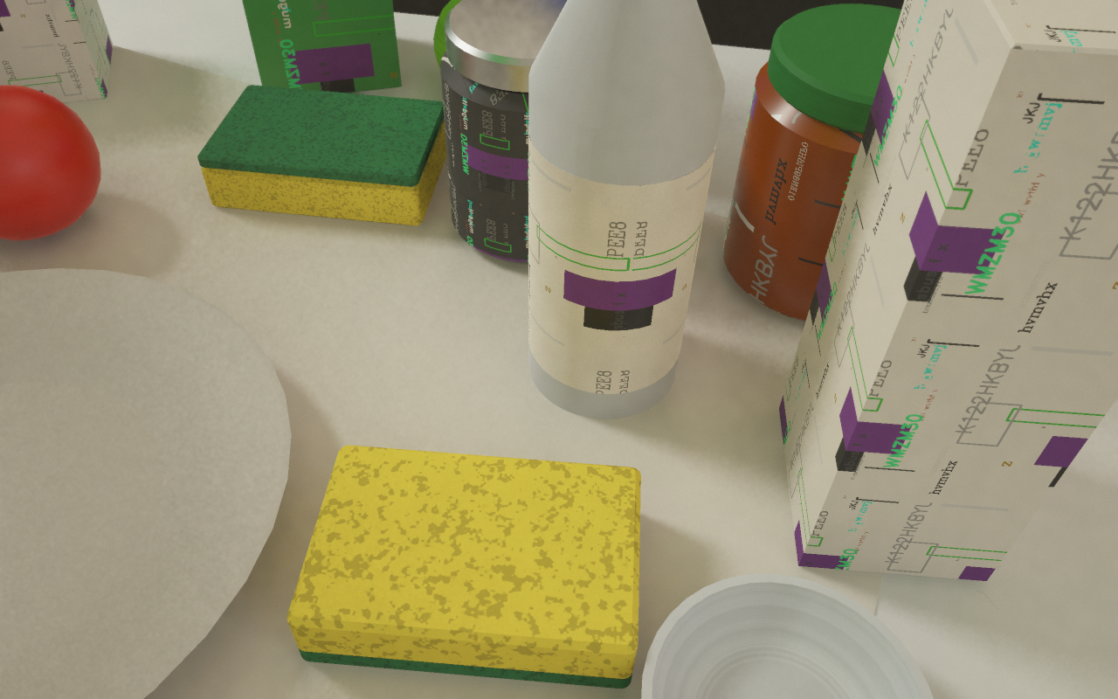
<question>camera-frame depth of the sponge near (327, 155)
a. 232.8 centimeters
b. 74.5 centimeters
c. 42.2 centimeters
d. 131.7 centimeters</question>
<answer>c</answer>
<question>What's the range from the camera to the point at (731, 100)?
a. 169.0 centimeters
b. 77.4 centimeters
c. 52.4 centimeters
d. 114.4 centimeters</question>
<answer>c</answer>
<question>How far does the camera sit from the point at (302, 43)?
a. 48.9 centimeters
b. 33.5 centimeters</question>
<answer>a</answer>
